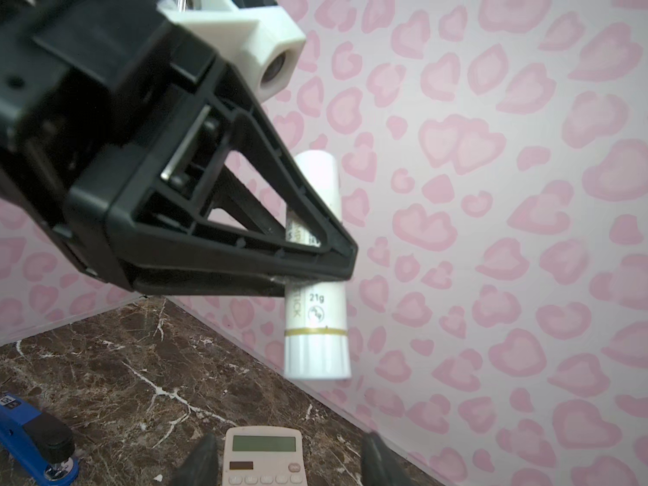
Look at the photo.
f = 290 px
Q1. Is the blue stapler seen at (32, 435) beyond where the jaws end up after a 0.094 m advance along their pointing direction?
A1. yep

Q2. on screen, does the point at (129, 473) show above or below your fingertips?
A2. The point at (129, 473) appears below the fingertips in the shot.

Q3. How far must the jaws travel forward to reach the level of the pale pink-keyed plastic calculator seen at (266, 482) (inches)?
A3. 6.5 in or so.

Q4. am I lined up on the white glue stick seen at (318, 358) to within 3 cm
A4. yep

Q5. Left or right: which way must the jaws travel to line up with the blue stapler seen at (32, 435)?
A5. left

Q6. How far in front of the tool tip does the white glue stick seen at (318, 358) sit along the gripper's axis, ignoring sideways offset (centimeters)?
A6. Around 1.6 cm forward.

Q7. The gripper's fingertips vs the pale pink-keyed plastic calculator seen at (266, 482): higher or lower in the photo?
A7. In the photo, the gripper's fingertips appear higher than the pale pink-keyed plastic calculator seen at (266, 482).

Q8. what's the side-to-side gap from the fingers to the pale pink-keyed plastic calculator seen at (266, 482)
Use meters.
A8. My estimate is 0.027 m left.

